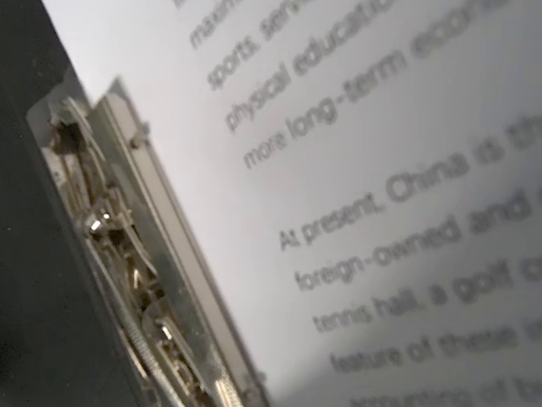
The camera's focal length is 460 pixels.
1. More than 10 cm between the camera and the spot at (439, 307)? (Y/N)
N
2. Which one is more distant from the lens: the spot at (373, 162) or the spot at (11, 263)? Reply in plain English.
Comparing how far the spot at (373, 162) and the spot at (11, 263) are from the camera, the farther is the spot at (11, 263).
3. How far back from the lens is the spot at (259, 106)? A rough figure will do. Reply in plain English.
Relative to the camera, the spot at (259, 106) sits at a depth of 7 cm.
4. Can you tell how far the spot at (7, 48) is from the camera? A rough figure will do. Reply in plain English.
The z-distance from the camera to the spot at (7, 48) is 11 cm.
5. Roughly how far is the spot at (373, 162) from the spot at (259, 106) in the actual scene? A rough figure will do. Reply in plain English.
Between the spot at (373, 162) and the spot at (259, 106), the distance is 2 cm.
